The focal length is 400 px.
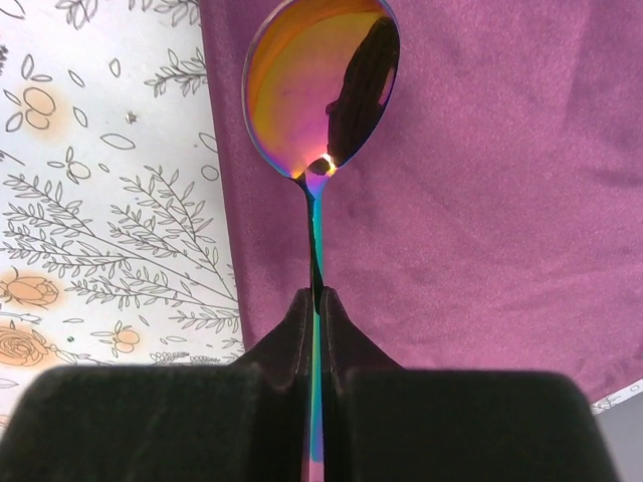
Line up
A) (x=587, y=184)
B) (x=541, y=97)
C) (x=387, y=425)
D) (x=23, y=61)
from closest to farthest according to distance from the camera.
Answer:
(x=387, y=425)
(x=23, y=61)
(x=541, y=97)
(x=587, y=184)

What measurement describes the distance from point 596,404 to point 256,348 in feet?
0.94

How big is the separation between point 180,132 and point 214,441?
124 mm

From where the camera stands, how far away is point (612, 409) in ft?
0.93

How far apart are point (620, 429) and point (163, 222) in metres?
0.36

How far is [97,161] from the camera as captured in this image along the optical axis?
13.7 cm

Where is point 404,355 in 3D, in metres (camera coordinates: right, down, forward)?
(0.045, 0.060, 0.215)

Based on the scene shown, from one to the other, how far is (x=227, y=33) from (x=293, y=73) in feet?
0.11

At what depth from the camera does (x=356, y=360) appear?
8.0 centimetres

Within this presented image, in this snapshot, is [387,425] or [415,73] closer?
[387,425]

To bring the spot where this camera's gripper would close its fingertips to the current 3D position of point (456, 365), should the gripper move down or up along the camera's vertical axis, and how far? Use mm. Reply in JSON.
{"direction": "down", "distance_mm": 49}

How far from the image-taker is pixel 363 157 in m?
0.14

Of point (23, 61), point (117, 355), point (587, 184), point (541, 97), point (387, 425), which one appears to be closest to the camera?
point (387, 425)

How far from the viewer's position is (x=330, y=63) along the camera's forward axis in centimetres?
9.8

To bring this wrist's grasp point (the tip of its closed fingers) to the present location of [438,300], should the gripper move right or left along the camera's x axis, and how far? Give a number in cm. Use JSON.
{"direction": "right", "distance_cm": 5.9}

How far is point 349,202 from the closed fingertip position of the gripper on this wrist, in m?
0.04

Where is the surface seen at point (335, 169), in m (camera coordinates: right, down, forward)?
(0.004, -0.022, 0.117)

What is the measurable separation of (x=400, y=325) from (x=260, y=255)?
3.34 inches

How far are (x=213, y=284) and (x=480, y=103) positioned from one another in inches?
5.08

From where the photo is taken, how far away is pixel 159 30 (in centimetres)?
11.7

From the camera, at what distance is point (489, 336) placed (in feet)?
0.70

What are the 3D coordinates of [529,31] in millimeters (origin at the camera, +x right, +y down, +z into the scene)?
(68, -70, 127)

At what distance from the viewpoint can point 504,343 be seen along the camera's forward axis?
0.22 meters

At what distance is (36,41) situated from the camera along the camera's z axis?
115mm

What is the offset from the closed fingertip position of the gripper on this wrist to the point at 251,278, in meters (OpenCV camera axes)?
(-0.028, -0.005, 0.018)

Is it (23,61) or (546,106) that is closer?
(23,61)

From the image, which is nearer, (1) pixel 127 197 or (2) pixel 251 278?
(1) pixel 127 197
